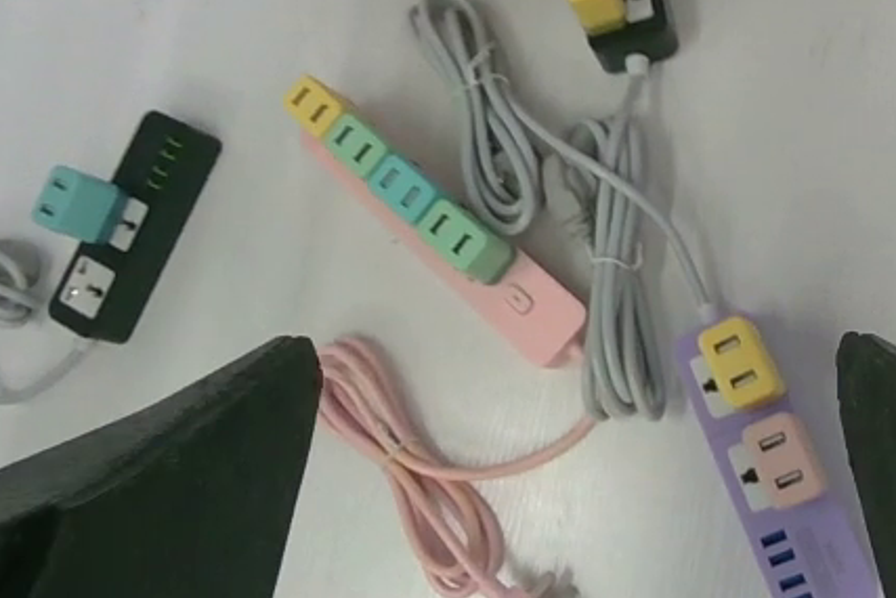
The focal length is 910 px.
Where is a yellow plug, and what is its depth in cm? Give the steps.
Pixel: (737, 364)
Endpoints: (721, 319), (756, 406)
Apparent size = sqrt((756 - 721)^2 + (406 - 319)^2) = 94 px
Real size ≈ 4.4 cm
Distance = focal length * real size / apparent size = 910 * 4.4 / 94 = 42.6 cm
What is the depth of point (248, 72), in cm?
64.0
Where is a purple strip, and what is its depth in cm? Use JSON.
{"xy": [790, 521], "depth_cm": 44.4}
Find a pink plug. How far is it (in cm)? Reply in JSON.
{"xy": [771, 458], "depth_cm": 41.0}
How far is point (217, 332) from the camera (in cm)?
60.2
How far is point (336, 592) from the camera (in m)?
0.539
